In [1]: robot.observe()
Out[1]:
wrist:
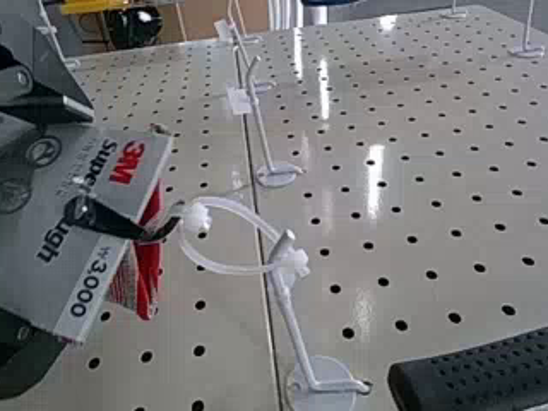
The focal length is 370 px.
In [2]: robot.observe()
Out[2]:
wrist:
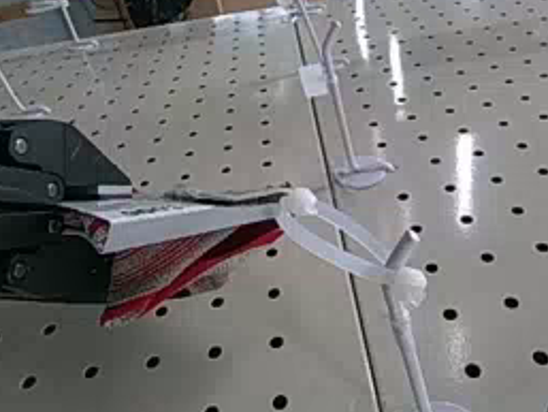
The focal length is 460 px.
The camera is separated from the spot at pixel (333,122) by 359 mm.
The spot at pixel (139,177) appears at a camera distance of 345 mm.
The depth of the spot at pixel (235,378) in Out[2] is 206 mm.
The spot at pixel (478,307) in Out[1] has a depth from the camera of 209 mm.
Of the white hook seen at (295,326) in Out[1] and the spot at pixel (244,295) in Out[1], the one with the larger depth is the spot at pixel (244,295) in Out[1].
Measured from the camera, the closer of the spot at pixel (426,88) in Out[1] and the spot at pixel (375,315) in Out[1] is the spot at pixel (375,315) in Out[1].
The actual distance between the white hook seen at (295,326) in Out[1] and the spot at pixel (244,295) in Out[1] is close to 83 mm.
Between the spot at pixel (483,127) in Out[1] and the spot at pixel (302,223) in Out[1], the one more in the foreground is the spot at pixel (302,223) in Out[1].
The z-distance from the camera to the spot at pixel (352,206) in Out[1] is 277 mm.
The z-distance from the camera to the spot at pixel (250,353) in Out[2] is 215 mm.
